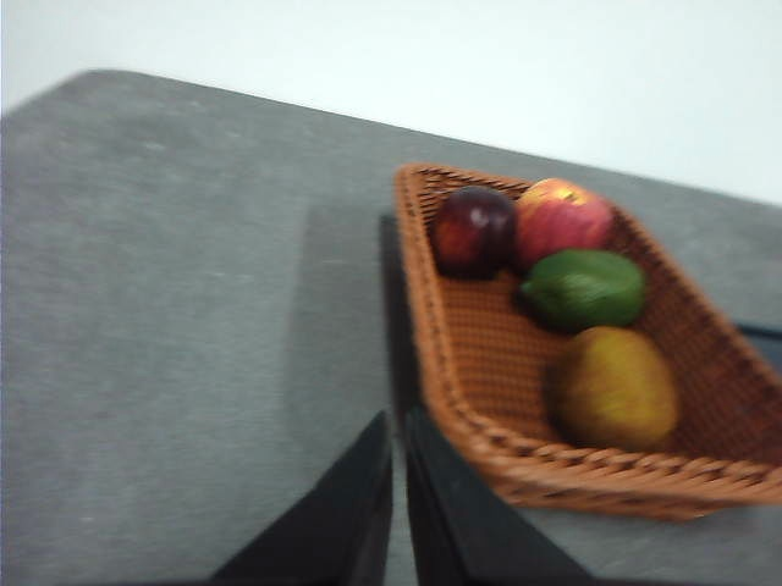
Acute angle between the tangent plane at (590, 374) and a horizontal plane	56°
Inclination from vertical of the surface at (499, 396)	88°
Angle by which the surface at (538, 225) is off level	71°
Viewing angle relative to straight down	57°
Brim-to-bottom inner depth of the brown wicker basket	0.053 m
